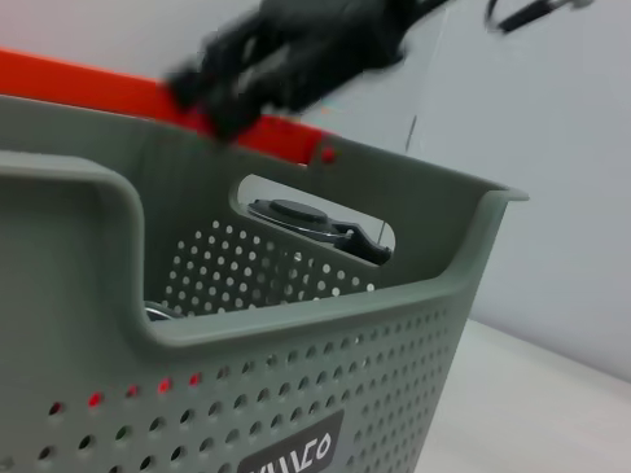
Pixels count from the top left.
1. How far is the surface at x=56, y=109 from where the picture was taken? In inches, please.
The depth is 17.1 inches.
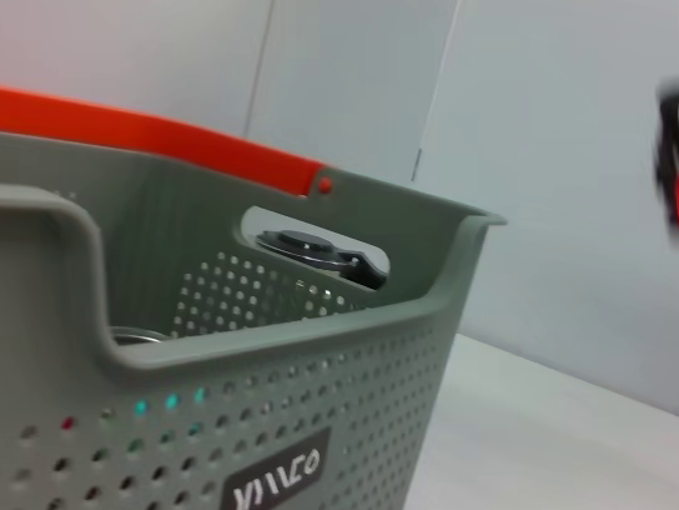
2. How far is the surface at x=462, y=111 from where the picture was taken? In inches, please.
The depth is 37.5 inches.
